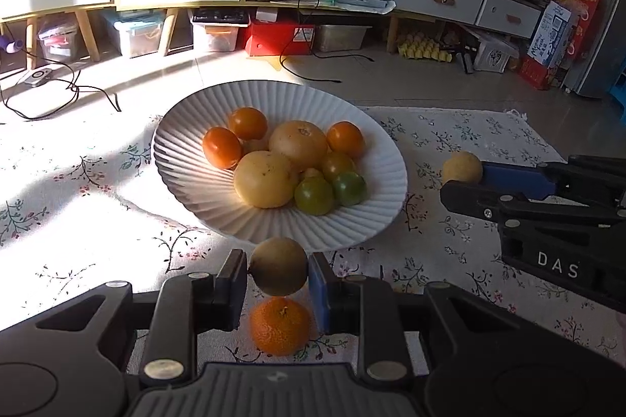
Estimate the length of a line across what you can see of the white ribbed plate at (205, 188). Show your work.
Real span ~ 20.4 cm
Edges: (153, 146), (407, 181)
Span in the image = sqrt((407 - 153)**2 + (181 - 146)**2) = 256 px
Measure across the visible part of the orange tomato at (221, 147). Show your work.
Real span ~ 2.9 cm
Edges: (208, 161), (234, 135)
Span in the image = sqrt((234 - 208)**2 + (161 - 135)**2) = 37 px
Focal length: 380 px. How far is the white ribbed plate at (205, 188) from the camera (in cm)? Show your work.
Distance = focal length * real span / span in the image = 380 * 20.4 / 256 = 30.3 cm
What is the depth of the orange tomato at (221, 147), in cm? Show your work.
Distance = focal length * real span / span in the image = 380 * 2.9 / 37 = 29.8 cm
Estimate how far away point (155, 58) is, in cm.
112.6
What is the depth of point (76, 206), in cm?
26.3
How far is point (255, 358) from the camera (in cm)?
21.3
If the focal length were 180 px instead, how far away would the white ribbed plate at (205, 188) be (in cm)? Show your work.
Distance = focal length * real span / span in the image = 180 * 20.4 / 256 = 14.3 cm
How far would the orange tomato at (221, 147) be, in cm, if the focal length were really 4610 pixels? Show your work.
Distance = focal length * real span / span in the image = 4610 * 2.9 / 37 = 361.3 cm
